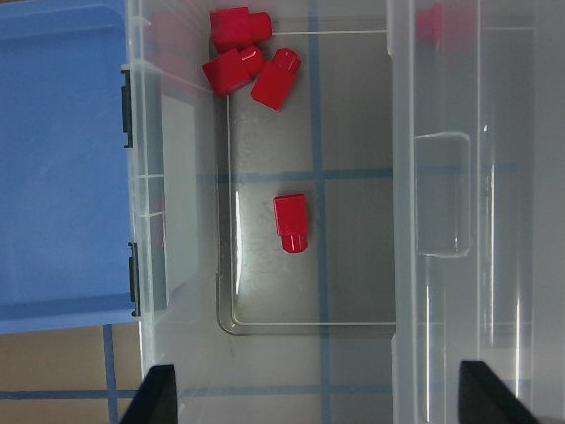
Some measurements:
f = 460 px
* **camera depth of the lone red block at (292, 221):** 17.8 inches.
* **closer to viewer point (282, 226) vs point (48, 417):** Point (282, 226).
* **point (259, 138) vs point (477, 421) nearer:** Point (477, 421).
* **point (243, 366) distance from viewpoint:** 20.0 inches.
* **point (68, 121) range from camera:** 19.0 inches.
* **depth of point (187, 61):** 15.6 inches.
